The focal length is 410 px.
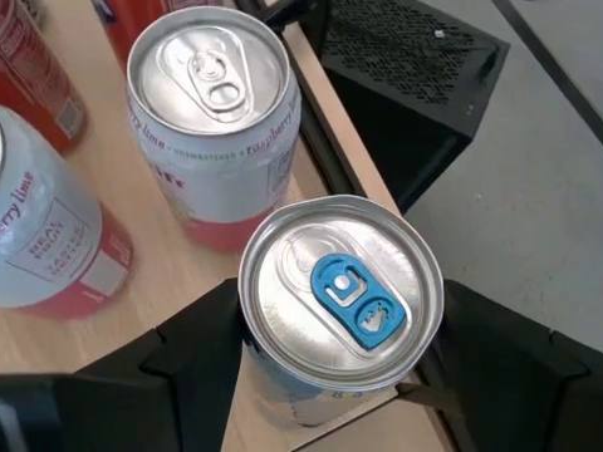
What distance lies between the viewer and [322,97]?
0.321m

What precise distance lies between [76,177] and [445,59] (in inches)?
28.72

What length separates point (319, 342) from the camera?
0.093 metres

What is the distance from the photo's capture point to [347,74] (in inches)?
27.50

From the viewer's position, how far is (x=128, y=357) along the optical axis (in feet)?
0.209

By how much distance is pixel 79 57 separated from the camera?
280mm

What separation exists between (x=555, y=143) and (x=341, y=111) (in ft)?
4.711

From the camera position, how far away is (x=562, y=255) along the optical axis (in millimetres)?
1272

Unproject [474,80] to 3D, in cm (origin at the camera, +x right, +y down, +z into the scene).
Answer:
(31.0, -26.0, 72.5)

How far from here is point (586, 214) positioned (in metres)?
1.339

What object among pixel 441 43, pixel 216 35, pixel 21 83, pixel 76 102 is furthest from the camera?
pixel 441 43

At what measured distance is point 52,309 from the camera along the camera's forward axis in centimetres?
18.0

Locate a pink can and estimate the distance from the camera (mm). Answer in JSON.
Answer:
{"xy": [215, 119], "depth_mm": 136}

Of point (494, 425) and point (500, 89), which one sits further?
point (500, 89)

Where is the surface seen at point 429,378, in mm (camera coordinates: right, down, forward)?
(79, 95, 251)

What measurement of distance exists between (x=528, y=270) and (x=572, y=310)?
0.548 ft

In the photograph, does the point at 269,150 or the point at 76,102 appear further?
the point at 76,102

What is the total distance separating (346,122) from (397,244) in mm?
231
